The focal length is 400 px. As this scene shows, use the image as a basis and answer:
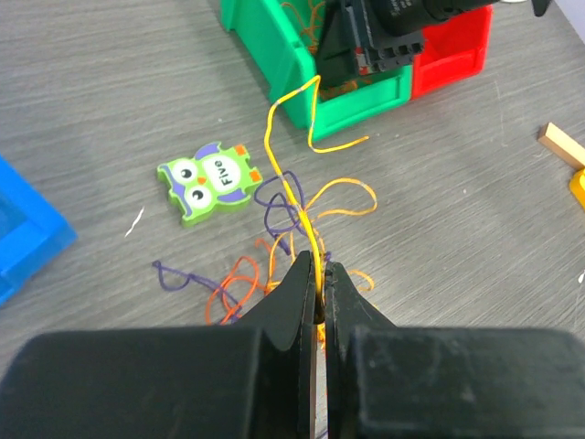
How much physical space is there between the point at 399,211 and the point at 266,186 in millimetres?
127

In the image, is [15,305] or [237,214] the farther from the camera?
[237,214]

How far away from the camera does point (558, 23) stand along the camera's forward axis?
0.555 meters

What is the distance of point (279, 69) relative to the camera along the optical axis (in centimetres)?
33.1

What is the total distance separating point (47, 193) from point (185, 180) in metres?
0.093

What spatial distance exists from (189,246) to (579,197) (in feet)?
1.437

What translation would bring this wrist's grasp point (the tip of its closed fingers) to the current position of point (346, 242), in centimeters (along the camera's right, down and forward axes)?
(3.7, 0.1, 19.1)

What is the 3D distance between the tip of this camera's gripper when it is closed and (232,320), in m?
0.165

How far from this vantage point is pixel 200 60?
364mm

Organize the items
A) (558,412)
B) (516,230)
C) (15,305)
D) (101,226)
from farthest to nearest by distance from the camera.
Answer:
(516,230)
(101,226)
(15,305)
(558,412)

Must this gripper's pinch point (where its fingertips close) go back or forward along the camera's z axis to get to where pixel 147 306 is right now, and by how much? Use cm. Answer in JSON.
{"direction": "forward", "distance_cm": 13.5}

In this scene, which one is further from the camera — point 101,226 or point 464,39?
point 464,39

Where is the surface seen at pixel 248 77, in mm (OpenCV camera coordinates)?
(-40, -132, 371)

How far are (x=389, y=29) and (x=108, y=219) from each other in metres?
0.249

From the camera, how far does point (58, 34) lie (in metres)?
0.336

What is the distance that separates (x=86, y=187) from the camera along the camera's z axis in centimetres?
30.1

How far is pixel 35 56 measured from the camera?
32.5 cm

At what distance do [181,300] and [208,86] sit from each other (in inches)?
7.39

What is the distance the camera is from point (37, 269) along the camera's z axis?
0.819 feet

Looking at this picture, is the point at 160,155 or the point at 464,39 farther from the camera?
the point at 464,39

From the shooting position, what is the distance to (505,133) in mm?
443

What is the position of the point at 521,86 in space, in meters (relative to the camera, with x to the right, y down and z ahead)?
(0.295, -0.172, 0.480)

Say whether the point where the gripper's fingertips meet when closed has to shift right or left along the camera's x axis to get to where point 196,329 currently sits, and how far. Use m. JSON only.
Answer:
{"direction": "left", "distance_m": 0.020}

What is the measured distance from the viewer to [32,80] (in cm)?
31.8

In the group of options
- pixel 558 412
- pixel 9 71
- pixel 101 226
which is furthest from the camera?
pixel 9 71

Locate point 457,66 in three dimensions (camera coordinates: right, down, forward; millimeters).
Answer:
(171, -159, 394)

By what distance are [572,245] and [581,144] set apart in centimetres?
15.5
